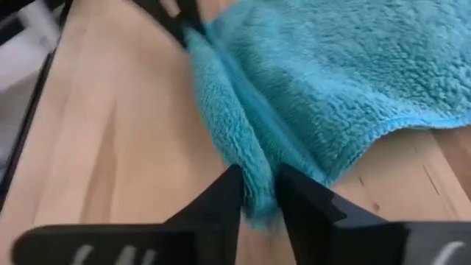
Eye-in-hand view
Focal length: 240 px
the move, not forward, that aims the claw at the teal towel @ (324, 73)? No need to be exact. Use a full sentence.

The end effector points straight at the teal towel after shifting 4 centimetres to the right and 4 centimetres up.

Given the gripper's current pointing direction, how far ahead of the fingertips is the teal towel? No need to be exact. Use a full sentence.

Moving straight along its axis, the tool tip reaches the level of the teal towel after 4 centimetres.

